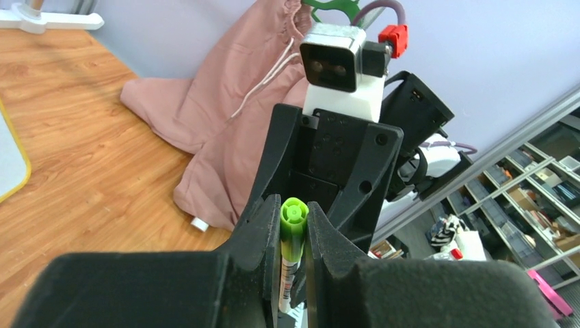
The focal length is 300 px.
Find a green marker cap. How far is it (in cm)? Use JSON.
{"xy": [295, 208], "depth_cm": 12.3}
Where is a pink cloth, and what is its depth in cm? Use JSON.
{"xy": [188, 107], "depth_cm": 70.0}
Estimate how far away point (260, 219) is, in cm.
10.7
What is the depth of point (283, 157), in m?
0.21
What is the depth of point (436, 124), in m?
0.26
